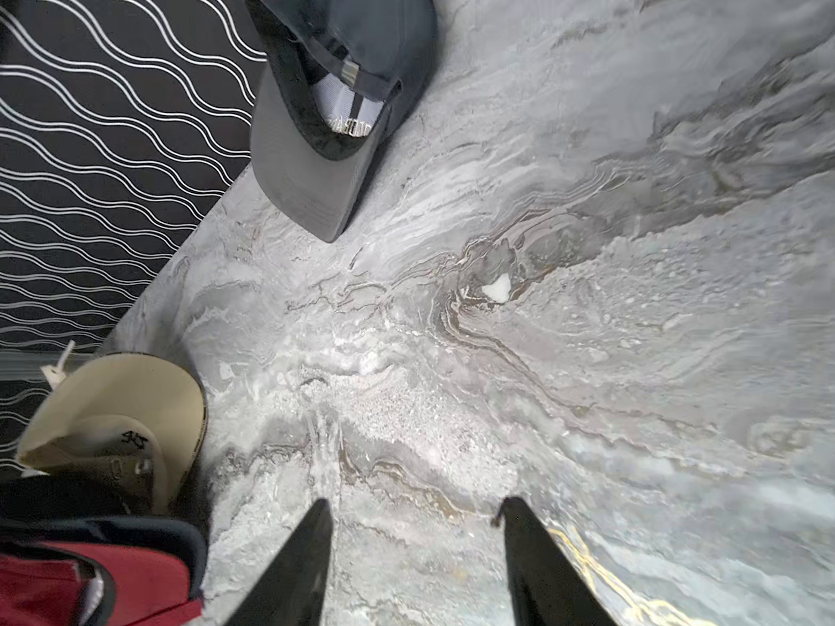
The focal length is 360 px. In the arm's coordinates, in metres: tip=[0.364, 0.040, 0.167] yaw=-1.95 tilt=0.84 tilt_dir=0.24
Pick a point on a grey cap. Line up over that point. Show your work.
Grey cap: at (367, 41)
Where the gripper would land: (557, 445)
Error right in the picture ~ -0.129 m
Error up in the picture ~ 0.308 m
Picture right, in the arm's axes = (cos(yaw), sin(yaw)) = (cos(-1.95), sin(-1.95)) = (-0.370, -0.929)
Picture up, in the arm's axes = (-sin(yaw), cos(yaw)) = (0.929, -0.370)
Move = error right * picture right + error up * picture up = -0.129 * (-0.370, -0.929) + 0.308 * (0.929, -0.370) = (0.334, 0.006) m
New position = tip + move = (0.364, 0.040) + (0.334, 0.006) = (0.698, 0.046) m
Length of the move = sqrt(0.334**2 + 0.006**2) = 0.334 m
Lined up to begin with (within 0.02 m)? 0.334 >= 0.02, so no
